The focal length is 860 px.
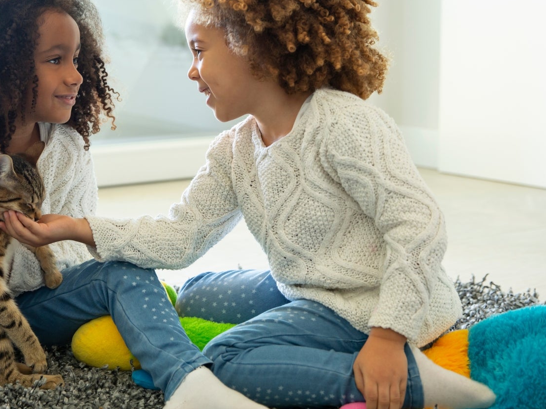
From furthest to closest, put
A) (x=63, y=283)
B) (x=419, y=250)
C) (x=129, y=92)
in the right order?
(x=129, y=92), (x=63, y=283), (x=419, y=250)

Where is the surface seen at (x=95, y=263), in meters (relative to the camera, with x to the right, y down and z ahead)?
(-0.33, 0.11, 1.59)

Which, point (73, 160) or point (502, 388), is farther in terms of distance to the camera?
point (73, 160)

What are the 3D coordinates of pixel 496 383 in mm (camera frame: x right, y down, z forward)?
(340, 275, 1357)

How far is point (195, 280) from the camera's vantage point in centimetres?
179

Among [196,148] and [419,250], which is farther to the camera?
[196,148]

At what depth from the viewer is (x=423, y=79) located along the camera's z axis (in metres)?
4.21

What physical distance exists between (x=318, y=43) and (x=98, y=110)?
58 centimetres

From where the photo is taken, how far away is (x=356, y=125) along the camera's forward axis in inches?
55.9

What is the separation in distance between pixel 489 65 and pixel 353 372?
266 cm

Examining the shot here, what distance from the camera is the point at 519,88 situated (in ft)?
11.9

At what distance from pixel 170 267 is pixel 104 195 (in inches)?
74.8

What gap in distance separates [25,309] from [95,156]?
1975 millimetres

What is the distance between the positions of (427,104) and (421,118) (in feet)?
0.25

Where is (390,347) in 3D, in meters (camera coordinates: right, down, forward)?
(0.18, 0.22, 1.34)

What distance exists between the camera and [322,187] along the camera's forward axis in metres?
1.45

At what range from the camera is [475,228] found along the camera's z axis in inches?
115

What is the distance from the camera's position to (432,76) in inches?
164

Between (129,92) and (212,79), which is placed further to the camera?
(129,92)

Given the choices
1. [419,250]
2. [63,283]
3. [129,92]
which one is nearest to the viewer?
[419,250]

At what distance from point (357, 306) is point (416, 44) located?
299 centimetres

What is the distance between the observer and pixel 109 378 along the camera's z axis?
4.95 feet

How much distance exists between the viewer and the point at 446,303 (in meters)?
1.46
